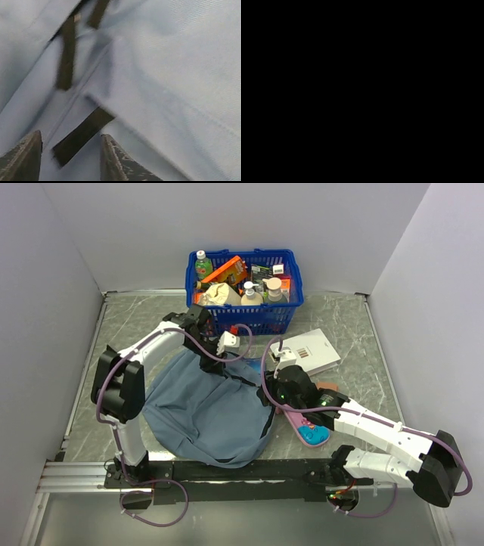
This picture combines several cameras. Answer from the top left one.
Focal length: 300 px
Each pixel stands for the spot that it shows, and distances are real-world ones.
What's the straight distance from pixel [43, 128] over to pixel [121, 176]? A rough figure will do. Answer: Approximately 0.10 m.
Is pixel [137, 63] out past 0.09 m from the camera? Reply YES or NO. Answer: YES.
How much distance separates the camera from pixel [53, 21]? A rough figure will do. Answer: Approximately 0.18 m.
